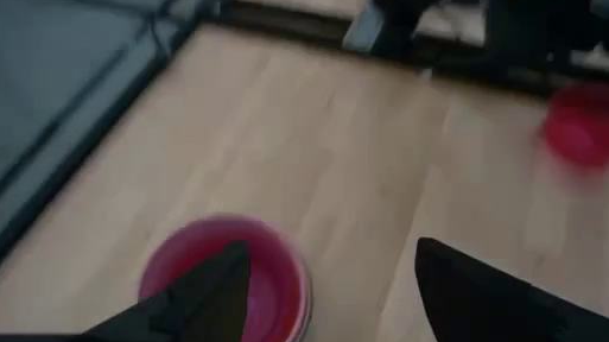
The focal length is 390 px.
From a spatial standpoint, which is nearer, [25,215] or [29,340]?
[29,340]

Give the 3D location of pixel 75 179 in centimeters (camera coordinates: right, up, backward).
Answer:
(-33.5, -1.3, -55.6)

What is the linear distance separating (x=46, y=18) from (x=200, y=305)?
2.672m

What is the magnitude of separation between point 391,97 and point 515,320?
560 millimetres

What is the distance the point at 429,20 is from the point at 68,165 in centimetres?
61.4

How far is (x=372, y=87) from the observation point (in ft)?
2.016

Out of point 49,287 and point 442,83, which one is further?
point 442,83

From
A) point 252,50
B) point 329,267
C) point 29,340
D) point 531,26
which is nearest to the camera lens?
point 29,340

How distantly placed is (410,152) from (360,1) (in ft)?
1.144

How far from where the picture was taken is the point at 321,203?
506mm

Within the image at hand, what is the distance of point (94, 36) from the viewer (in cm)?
203.6

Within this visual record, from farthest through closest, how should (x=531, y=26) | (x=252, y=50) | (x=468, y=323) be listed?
1. (x=252, y=50)
2. (x=531, y=26)
3. (x=468, y=323)

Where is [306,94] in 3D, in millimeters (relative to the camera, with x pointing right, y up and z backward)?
(4, 121, -617)

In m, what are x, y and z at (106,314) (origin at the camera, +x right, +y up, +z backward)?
(-0.236, -0.171, -0.445)

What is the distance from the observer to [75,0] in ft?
7.343

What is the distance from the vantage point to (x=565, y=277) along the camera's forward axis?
16.94 inches

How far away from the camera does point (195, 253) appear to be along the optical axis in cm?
37.5

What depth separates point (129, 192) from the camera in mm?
537

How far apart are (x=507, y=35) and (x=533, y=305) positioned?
38.5cm

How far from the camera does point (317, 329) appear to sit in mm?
418

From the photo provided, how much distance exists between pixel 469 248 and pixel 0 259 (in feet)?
1.954

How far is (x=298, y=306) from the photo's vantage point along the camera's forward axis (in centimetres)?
34.2

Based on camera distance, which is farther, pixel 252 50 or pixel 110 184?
pixel 252 50
